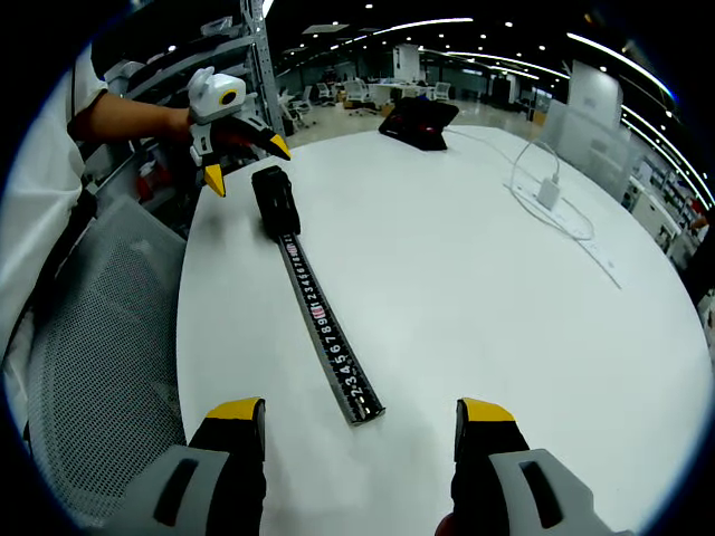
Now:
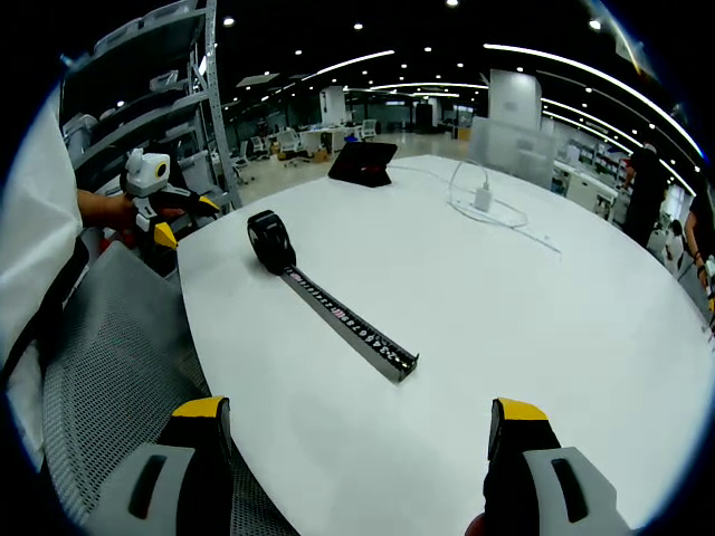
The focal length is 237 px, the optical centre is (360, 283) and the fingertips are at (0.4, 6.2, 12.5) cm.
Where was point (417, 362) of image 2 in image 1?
[382, 413]
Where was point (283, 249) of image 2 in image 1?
[283, 214]
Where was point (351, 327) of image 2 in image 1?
[324, 337]
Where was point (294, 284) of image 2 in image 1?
[287, 258]
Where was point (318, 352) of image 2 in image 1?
[283, 354]
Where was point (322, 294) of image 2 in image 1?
[311, 279]
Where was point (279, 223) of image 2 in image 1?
[285, 182]
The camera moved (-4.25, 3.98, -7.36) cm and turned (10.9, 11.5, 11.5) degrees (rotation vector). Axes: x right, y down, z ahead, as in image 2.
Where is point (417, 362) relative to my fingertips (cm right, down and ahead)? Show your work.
Match in image 1: (382, 413)
Lens distortion: noticeable, but triangulation still works here
Corrected for the turn = (382, 413) rotated by (-10.9, -11.5, -11.5) degrees = (368, 474)
Parallax in y = 474 - 362 = 112 px
Pixels from centre = 474 - 283 = 191 px
Depth = (focal length * move down - pixels from centre * move ahead) / parallax = (237 * 3.98 - 191 * (-7.36)) / 112 = (943.26 - (-1405.76)) / 112 = 2349.02 / 112 = 21.0 cm
Right of the camera ≈ 5.4 cm
Down from the camera ≈ 7.5 cm
Offset = (right, down, depth) - fingertips = (5.4, 7.5, 21.0) - (0.4, 6.2, 12.5) = (5.0, 1.3, 8.5) cm
Would closing now pinch that exact spot? no
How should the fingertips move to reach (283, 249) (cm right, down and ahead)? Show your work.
Match in image 1: (283, 214)
Lens distortion: small
Corrected for the turn = (283, 214) rotated by (-10.9, -11.5, -11.5) degrees = (221, 279)
Parallax in x = 221 - 283 = -62 px
Pixels from centre = 221 - 360 = -139 px
Depth = (focal length * move right - pixels from centre * move ahead) / parallax = (237 * (-4.25) - (-139) * (-7.36)) / (-62) = (-1007.25 - 1023.04) / (-62) = -2030.29 / (-62) = 32.7 cm
Right of the camera ≈ -11.1 cm
Down from the camera ≈ -4.9 cm
Offset = (right, down, depth) - fingertips = (-11.1, -4.9, 32.7) - (0.4, 6.2, 12.5) = (-11.5, -11.1, 20.2) cm
Would closing now pinch that exact spot? no
